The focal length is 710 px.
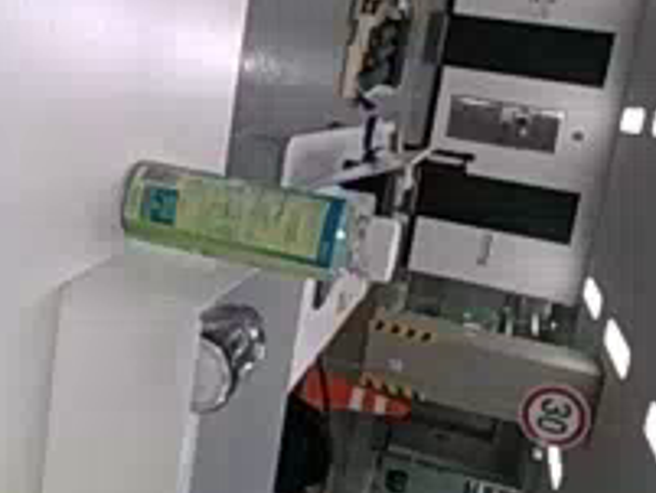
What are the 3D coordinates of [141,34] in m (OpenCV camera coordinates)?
(-0.118, -0.135, 0.434)

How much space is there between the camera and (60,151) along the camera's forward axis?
0.376 metres

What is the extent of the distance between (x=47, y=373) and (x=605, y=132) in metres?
8.760

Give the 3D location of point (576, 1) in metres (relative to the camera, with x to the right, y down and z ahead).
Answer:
(2.821, -2.807, 8.017)

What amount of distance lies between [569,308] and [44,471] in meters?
9.152

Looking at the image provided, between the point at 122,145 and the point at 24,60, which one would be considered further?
the point at 122,145

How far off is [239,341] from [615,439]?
656.5 centimetres

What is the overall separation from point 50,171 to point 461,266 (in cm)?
900.9

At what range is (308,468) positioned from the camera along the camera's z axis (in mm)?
1927

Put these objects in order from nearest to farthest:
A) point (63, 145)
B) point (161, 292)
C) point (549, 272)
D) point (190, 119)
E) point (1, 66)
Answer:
point (1, 66) → point (63, 145) → point (161, 292) → point (190, 119) → point (549, 272)

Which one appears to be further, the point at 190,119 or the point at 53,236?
the point at 190,119

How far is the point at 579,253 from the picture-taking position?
8.792 metres

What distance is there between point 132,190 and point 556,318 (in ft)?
29.997

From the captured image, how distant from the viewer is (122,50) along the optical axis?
1.361 ft

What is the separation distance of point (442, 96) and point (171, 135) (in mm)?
8507

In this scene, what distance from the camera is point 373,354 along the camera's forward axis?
7.948m

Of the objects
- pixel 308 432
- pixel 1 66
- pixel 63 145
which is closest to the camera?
pixel 1 66

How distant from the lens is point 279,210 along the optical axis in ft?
1.431

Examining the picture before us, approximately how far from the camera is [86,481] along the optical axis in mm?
414

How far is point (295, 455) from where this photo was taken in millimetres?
1930

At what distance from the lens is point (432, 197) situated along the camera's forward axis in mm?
9054

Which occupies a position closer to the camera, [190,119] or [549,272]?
[190,119]

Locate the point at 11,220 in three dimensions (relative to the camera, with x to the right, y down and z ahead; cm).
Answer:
(-16.0, -1.3, 34.7)
